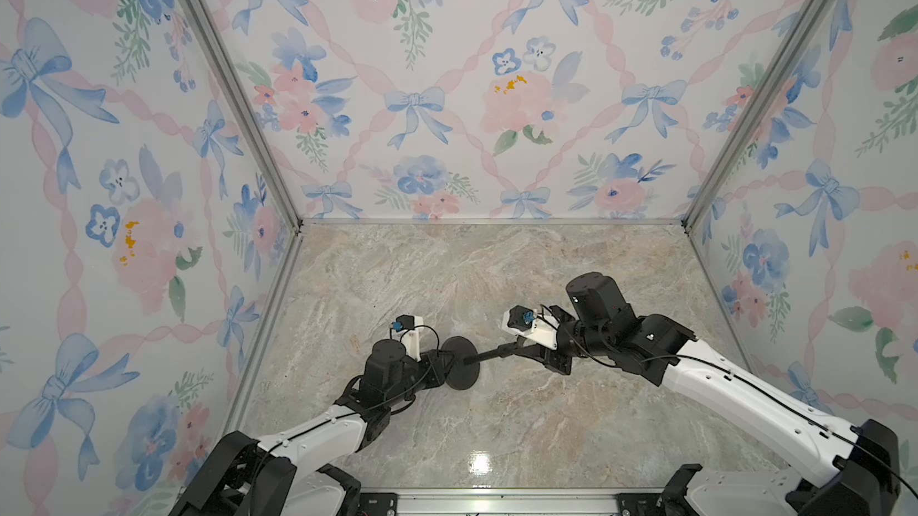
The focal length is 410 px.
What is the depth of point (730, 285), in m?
1.089
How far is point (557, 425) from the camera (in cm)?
86.4
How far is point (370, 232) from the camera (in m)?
1.206
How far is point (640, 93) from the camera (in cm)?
96.7
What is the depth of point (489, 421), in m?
0.871
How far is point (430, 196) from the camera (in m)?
1.198
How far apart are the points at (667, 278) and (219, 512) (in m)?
1.066
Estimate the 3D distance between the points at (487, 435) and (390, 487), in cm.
21.0
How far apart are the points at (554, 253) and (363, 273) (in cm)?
53.0
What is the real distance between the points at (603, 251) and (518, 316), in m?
0.634
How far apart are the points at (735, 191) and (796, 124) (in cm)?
22.3
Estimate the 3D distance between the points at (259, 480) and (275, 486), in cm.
1.9
